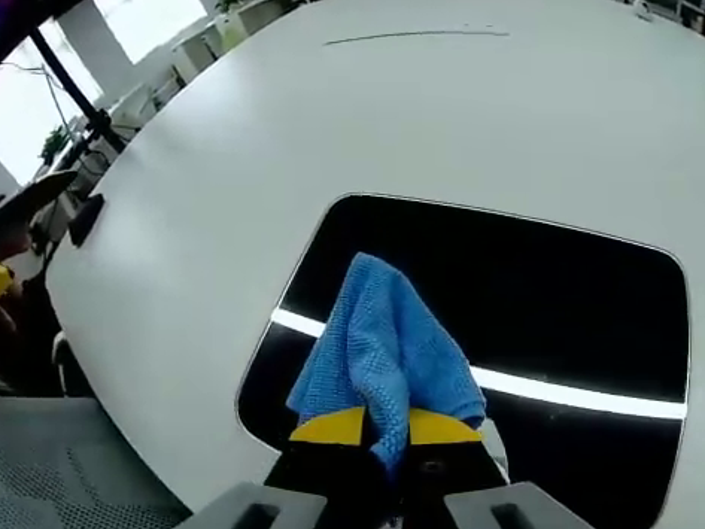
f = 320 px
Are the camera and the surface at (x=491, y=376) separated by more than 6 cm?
Yes

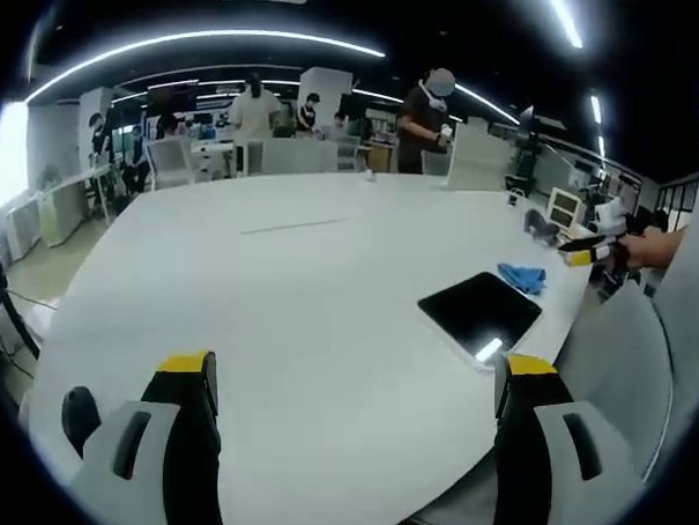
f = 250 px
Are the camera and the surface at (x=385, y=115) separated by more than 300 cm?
Yes

